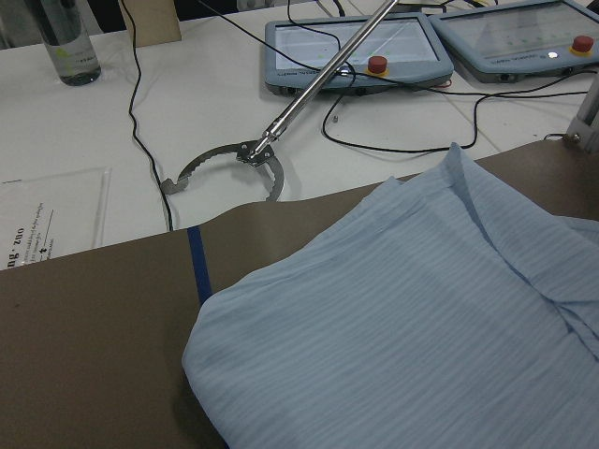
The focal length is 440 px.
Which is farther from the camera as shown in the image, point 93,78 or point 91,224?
point 93,78

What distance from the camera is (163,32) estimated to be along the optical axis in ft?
2.672

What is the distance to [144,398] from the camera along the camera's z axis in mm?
268

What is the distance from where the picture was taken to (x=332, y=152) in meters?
0.596

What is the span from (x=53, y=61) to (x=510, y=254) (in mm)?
741

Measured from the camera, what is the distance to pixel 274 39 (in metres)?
0.760

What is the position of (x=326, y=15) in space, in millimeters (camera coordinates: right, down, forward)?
(54, -434, 892)

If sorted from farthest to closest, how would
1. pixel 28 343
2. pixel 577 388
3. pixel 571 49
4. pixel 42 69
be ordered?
pixel 42 69 → pixel 571 49 → pixel 28 343 → pixel 577 388

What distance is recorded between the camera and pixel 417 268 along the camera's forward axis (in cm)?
32.9

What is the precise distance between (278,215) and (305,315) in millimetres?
97

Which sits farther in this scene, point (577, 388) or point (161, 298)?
point (161, 298)

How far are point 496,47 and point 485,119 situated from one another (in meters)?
0.176

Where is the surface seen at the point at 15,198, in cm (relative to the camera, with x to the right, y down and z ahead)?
(-35.8, -3.6, 54.6)

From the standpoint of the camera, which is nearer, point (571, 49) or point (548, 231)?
point (548, 231)

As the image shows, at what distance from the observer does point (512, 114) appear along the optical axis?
0.642 metres

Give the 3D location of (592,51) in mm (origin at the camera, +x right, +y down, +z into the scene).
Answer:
(468, -280, 690)

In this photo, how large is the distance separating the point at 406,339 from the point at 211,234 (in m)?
0.172

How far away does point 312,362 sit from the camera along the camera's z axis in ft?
0.921

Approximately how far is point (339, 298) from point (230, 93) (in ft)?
1.620

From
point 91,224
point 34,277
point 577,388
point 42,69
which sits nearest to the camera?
point 577,388

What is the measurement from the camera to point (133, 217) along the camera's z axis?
0.520 meters

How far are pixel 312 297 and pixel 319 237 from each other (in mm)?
54

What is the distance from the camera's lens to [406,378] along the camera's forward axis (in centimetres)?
27.2
